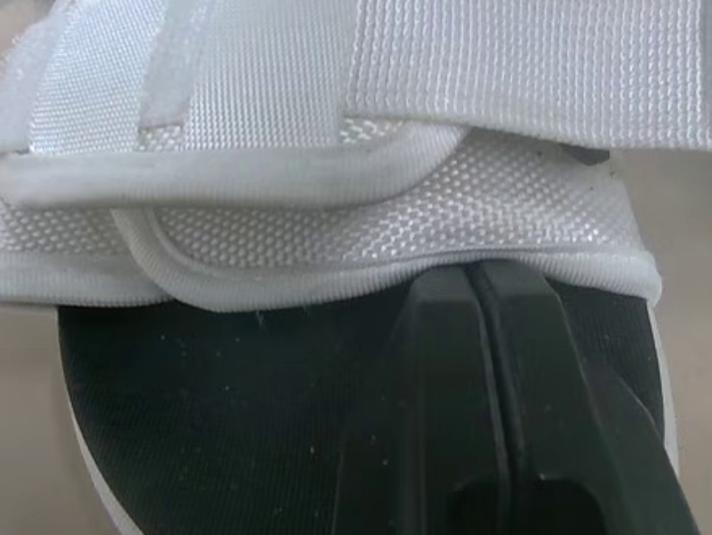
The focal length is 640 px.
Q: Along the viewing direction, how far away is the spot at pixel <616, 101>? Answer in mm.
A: 80 mm, roughly.
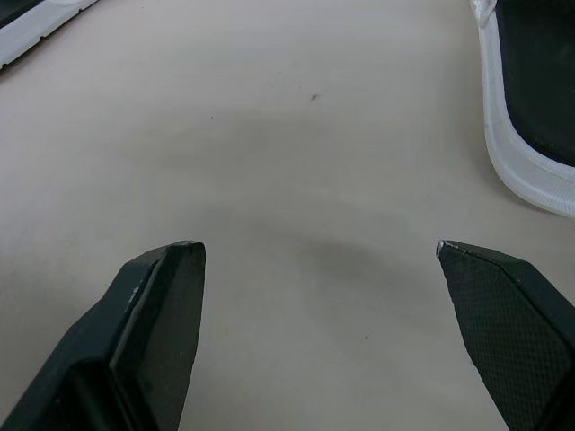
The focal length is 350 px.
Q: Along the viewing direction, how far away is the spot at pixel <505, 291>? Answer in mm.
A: 70 mm, roughly.
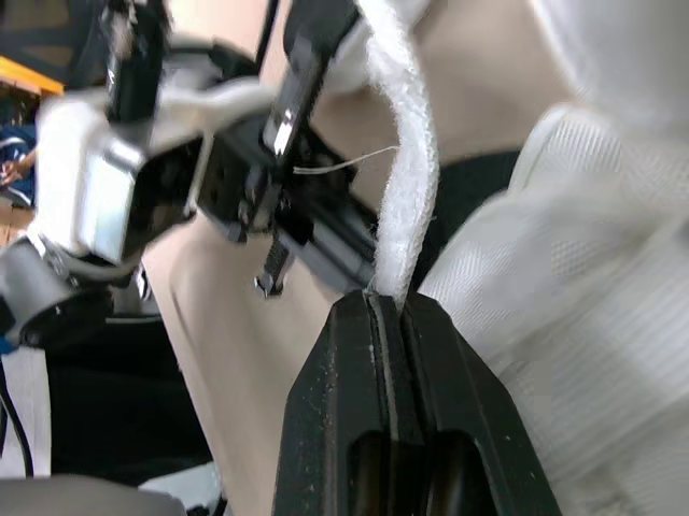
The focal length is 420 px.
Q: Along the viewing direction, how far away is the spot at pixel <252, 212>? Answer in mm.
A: 159 mm, roughly.
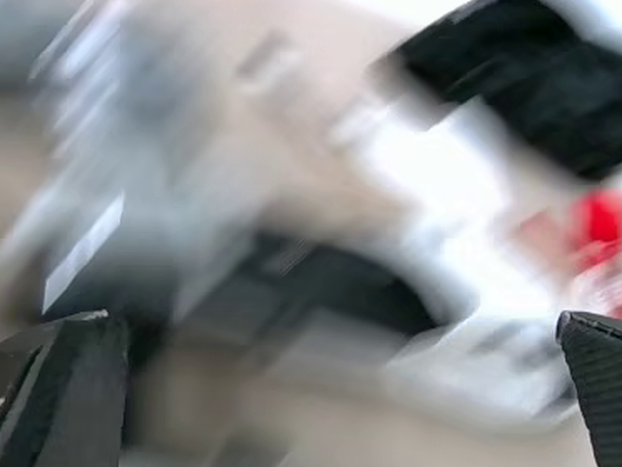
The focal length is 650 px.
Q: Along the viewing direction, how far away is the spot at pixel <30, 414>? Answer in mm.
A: 64 mm, roughly.
